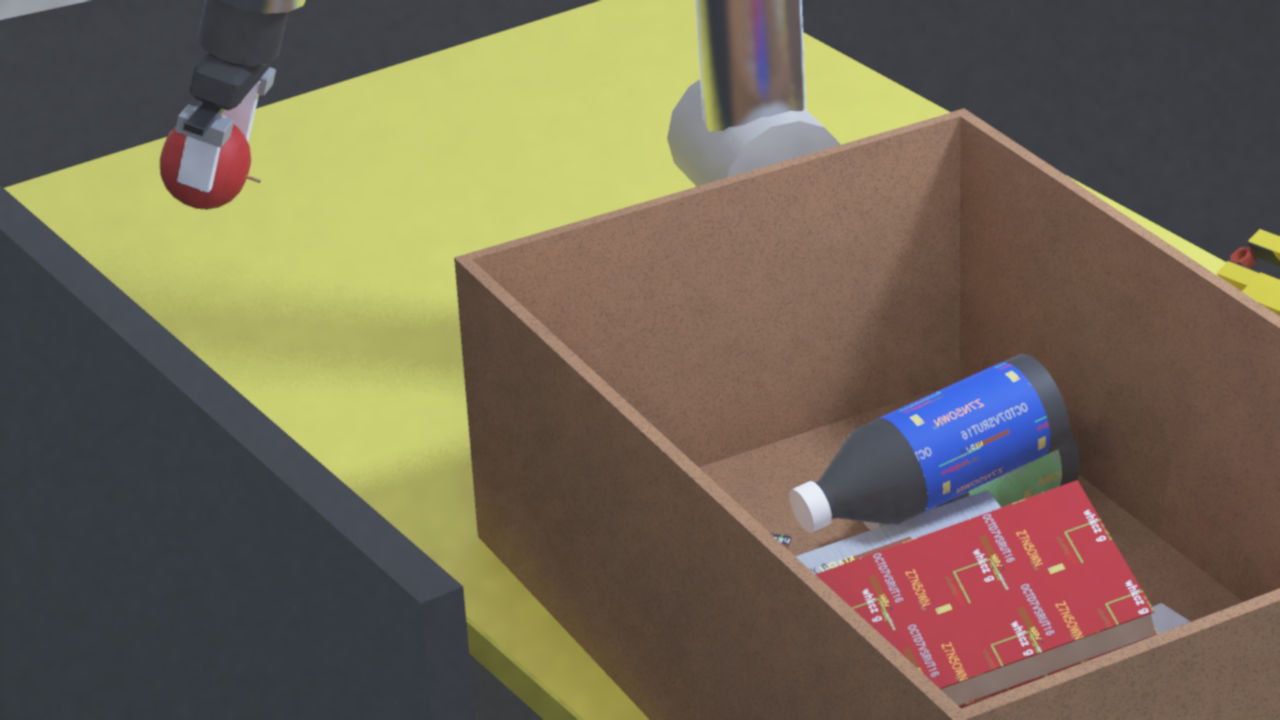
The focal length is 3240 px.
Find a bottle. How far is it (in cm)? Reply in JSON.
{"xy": [939, 447], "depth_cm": 204.9}
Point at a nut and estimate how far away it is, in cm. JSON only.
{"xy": [1244, 256], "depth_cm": 231.0}
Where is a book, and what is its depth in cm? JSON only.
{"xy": [1001, 595], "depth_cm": 194.3}
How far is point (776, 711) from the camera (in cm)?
186.8
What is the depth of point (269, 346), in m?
2.484
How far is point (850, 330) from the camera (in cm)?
231.3
